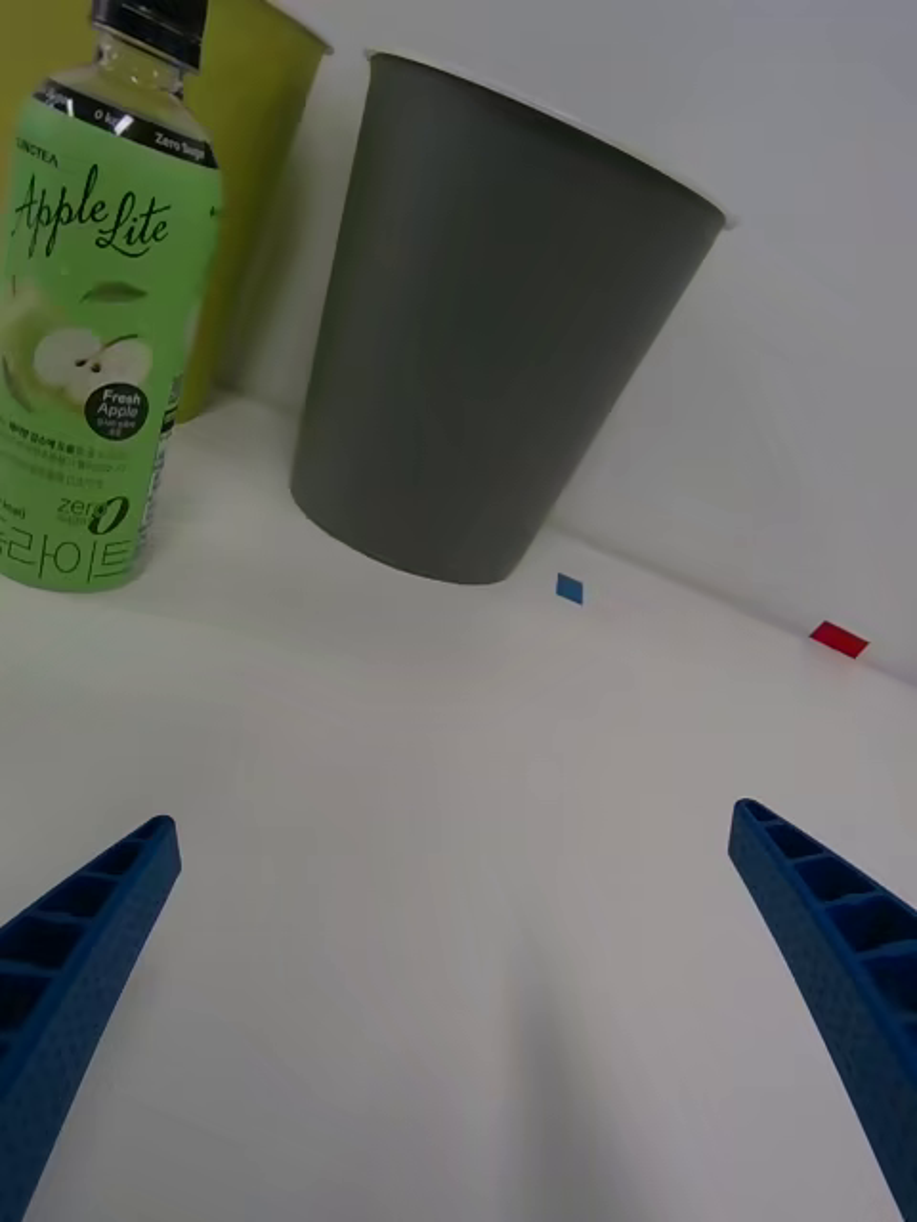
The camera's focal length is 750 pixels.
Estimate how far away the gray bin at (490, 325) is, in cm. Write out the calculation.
Physical size ≈ 22.9 cm
Edges: (338, 539), (559, 118)
Size in the image = sqrt((559 - 338)^2 + (539 - 118)^2) = 475 px
Depth = focal length * physical size / size in the image = 750 * 22.9 / 475 = 36.2 cm
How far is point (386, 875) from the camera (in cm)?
23.8
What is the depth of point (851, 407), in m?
0.533
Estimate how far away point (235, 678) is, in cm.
29.1
